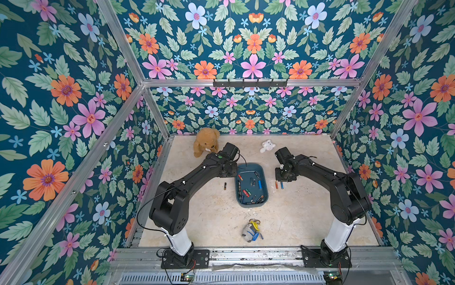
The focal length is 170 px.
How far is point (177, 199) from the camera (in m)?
0.46
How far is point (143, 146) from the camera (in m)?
1.01
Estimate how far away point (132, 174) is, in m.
0.91
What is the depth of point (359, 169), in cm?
100.3
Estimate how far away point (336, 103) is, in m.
1.08
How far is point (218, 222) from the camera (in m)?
0.87
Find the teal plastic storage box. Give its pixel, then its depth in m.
(251, 182), 0.982 m
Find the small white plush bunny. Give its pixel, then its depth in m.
(267, 145), 1.120 m
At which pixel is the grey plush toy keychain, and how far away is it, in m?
(250, 232), 0.778 m
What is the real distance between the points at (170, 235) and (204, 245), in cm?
36.2
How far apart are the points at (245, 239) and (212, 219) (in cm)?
19.0
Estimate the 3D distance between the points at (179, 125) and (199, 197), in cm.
54.6
